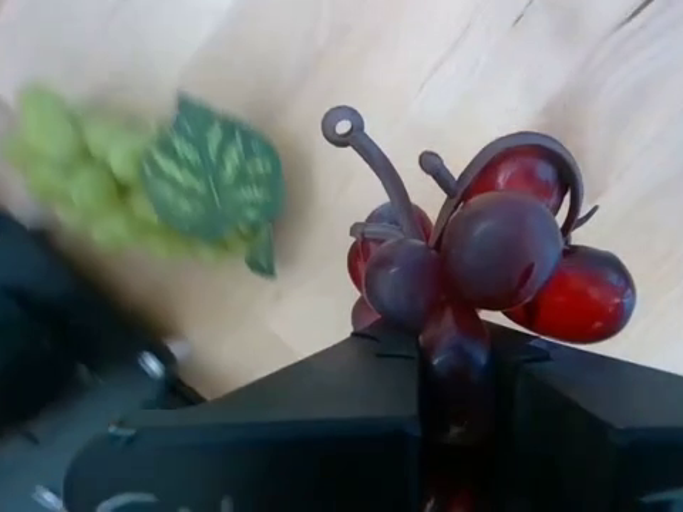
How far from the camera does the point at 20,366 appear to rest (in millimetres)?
220

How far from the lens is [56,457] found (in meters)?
0.244

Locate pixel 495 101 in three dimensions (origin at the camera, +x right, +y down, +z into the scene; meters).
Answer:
(0.070, -0.070, 0.202)

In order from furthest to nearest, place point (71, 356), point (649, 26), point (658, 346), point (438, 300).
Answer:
point (71, 356) → point (658, 346) → point (649, 26) → point (438, 300)

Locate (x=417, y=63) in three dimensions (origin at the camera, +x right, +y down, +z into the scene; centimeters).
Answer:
(3.5, -8.7, 20.7)

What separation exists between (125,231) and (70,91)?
0.096 meters

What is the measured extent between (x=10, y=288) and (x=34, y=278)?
1.3cm

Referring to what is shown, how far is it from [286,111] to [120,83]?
8.5 cm

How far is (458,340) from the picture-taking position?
0.256ft

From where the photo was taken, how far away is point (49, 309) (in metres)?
0.236

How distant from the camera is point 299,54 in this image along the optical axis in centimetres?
21.7

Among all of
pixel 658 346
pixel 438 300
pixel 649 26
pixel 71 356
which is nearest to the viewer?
pixel 438 300

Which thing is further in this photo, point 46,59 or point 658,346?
point 46,59

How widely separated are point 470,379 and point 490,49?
17.2cm

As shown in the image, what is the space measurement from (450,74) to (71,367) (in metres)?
0.229

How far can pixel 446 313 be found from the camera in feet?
0.272

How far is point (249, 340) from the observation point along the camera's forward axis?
24.7 centimetres

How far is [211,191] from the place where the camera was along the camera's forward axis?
0.617 feet

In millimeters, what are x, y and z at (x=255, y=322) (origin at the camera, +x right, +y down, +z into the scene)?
(-44, 34, 245)

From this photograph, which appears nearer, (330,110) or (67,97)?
(330,110)

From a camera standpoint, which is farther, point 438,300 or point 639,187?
point 639,187

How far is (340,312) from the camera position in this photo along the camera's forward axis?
234 mm

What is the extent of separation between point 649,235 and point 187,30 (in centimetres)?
23.7
